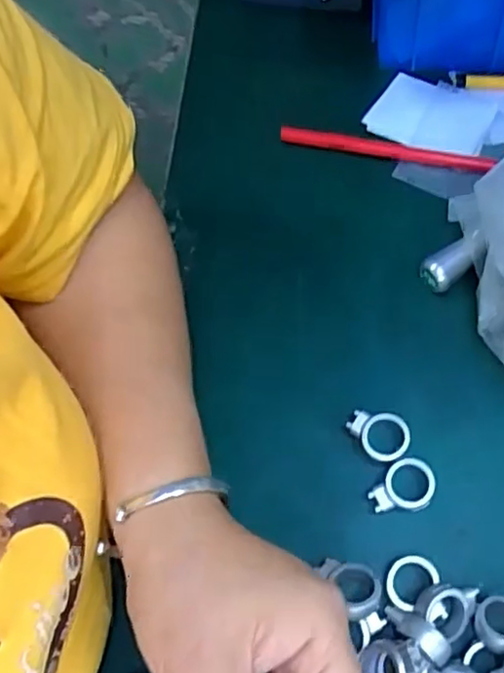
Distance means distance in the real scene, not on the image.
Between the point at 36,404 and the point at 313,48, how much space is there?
37.2 centimetres

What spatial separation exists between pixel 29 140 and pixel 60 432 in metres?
0.101

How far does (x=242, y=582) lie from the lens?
0.225 m

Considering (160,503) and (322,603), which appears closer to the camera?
(322,603)

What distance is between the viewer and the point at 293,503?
1.090 ft

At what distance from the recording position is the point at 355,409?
1.109 feet

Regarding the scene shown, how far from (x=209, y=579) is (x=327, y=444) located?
0.423 ft

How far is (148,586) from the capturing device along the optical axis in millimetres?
231

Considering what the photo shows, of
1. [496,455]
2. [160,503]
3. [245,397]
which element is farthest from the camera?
[245,397]

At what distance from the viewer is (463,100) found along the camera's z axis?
0.413 meters

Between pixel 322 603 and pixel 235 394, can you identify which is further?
pixel 235 394

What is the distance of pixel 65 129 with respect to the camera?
264mm

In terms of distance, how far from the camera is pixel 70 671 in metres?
0.281

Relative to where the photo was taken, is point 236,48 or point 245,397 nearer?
point 245,397

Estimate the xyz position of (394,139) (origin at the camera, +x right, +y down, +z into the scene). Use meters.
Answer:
(0.098, -0.131, 0.416)

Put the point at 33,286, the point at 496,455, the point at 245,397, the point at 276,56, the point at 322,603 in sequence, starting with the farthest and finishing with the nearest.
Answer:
the point at 276,56 → the point at 245,397 → the point at 496,455 → the point at 33,286 → the point at 322,603

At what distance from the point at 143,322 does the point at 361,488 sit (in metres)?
0.138

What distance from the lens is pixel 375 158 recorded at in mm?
413

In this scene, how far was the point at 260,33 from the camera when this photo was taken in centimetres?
49.3

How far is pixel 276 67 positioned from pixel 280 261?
0.192 m

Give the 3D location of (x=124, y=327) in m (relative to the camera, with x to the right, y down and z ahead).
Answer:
(-0.051, -0.004, 0.290)

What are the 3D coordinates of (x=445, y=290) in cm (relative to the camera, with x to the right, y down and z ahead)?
(11.6, -2.7, 35.8)

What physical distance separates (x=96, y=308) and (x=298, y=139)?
0.631 feet
